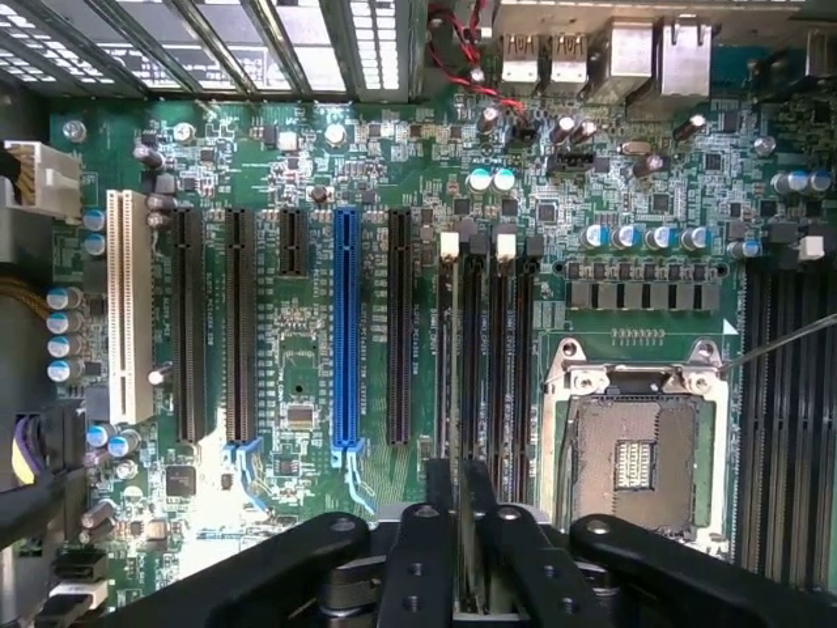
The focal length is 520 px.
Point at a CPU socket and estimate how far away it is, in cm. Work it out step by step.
Position in the image: (633, 453)
Edges: (541, 444), (728, 446)
Apparent size = √((728 - 541)² + (446 - 444)²) = 187 px
True size ≈ 7.7 cm
Distance from the camera = focal length × true size / apparent size = 520 × 7.7 / 187 = 21.4 cm
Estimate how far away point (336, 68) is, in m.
0.174
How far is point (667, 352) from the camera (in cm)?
20.5
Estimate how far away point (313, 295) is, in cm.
20.2
